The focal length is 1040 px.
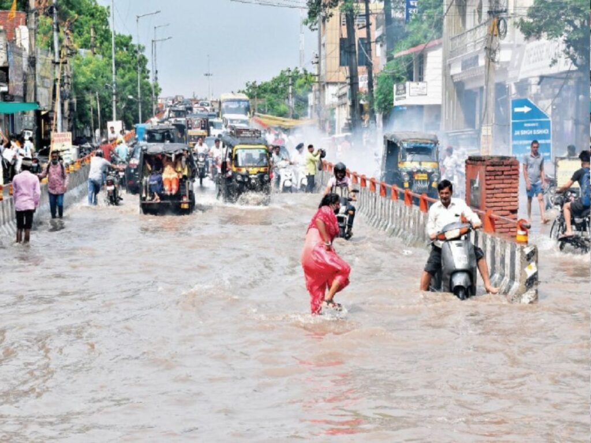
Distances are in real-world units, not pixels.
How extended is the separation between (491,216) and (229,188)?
54.3ft

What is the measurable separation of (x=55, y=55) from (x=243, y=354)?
34.5 m

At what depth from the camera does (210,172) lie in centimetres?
3925

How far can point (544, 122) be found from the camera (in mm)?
26047

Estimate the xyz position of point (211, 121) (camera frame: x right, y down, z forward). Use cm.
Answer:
(-588, -702, 7300)

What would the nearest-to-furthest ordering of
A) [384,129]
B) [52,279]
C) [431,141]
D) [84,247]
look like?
[52,279] → [84,247] → [431,141] → [384,129]

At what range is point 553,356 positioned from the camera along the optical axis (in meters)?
9.92

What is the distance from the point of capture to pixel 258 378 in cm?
911

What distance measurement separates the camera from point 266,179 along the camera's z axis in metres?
29.4

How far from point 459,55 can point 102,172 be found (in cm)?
2660

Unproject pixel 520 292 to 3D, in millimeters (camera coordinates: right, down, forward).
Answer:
(2684, 849, 12406)

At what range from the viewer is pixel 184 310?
41.5 ft

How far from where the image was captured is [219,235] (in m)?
21.5

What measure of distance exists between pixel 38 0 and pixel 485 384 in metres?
56.0

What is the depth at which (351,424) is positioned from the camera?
25.0 ft

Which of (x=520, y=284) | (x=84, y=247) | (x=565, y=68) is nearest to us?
(x=520, y=284)

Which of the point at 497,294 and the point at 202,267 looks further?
the point at 202,267

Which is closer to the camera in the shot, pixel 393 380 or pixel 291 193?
pixel 393 380

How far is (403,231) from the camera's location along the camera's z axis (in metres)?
20.0

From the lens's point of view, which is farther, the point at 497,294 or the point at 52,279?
the point at 52,279

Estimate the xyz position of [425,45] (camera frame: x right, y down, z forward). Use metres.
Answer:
(7.21, -9.81, 57.97)

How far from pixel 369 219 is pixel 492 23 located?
9841 millimetres

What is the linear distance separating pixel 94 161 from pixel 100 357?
18.4 metres
